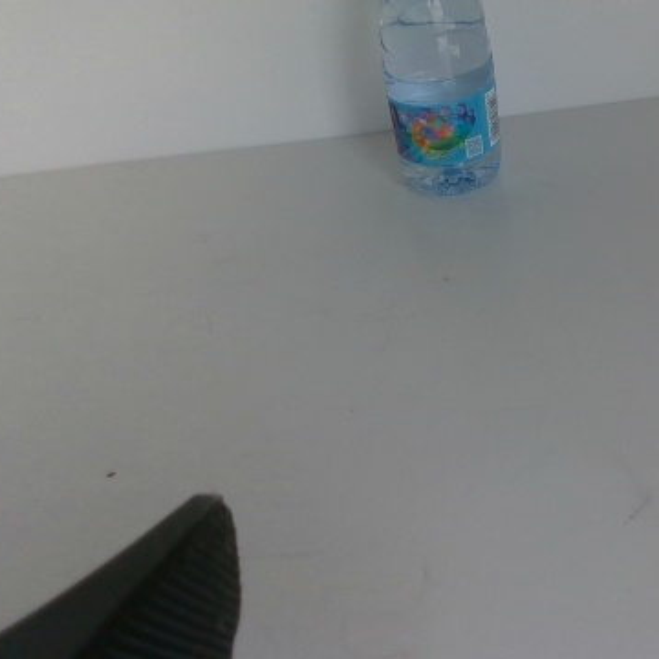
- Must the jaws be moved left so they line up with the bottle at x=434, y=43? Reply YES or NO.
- YES.
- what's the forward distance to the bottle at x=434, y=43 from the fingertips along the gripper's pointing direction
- About 394 mm.
